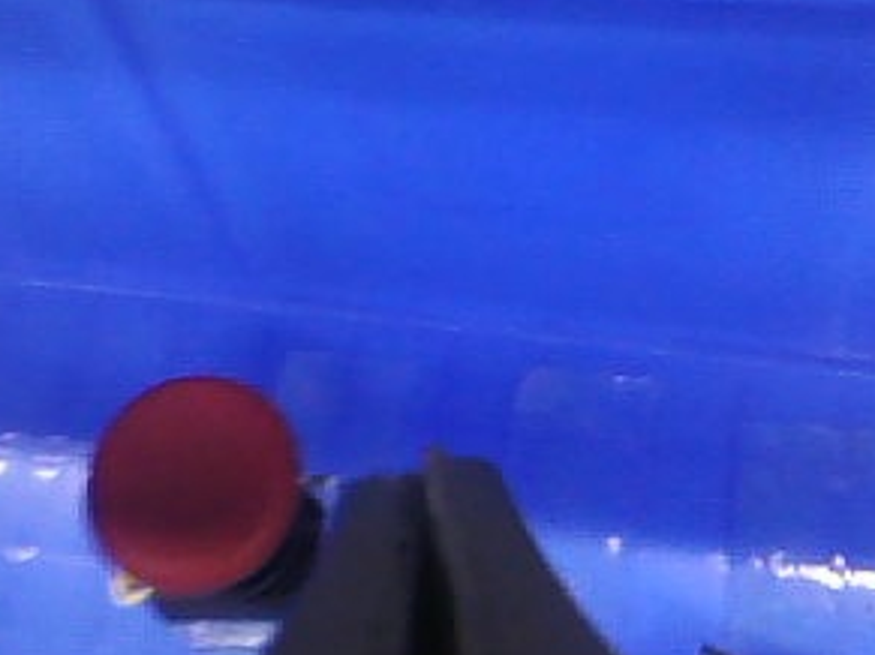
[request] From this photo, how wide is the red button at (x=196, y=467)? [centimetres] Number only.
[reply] 3.5
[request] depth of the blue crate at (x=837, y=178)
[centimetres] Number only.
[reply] 24.4
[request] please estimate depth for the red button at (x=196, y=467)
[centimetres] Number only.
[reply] 24.3
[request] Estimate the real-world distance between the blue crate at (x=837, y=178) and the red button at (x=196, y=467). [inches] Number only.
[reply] 4.6
